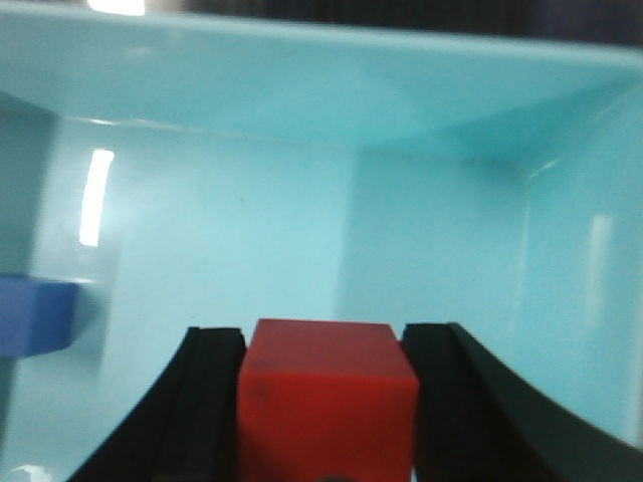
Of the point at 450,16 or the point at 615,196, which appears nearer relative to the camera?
the point at 615,196

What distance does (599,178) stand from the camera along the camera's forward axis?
7.96 inches

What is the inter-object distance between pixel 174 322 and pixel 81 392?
6.1cm

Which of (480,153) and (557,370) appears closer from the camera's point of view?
(557,370)

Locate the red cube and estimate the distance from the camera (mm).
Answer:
[327,393], 88 mm

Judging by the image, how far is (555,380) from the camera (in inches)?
8.53

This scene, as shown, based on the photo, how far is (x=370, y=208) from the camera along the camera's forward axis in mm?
271

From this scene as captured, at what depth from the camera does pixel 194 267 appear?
0.272 m

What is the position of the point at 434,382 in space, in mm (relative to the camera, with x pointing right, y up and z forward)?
(20, -28, 90)

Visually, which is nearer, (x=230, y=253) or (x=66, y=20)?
(x=66, y=20)

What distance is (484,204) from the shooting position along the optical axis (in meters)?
0.267

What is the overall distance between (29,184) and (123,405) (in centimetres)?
13.4

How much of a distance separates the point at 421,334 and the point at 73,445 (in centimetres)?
24.0

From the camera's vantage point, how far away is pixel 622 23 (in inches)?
10.91

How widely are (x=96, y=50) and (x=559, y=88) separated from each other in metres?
0.185

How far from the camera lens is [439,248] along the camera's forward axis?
0.265 m

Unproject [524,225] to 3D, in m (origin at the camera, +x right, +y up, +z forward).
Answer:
(0.107, -0.001, 0.262)

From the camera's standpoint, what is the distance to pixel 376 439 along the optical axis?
0.296ft
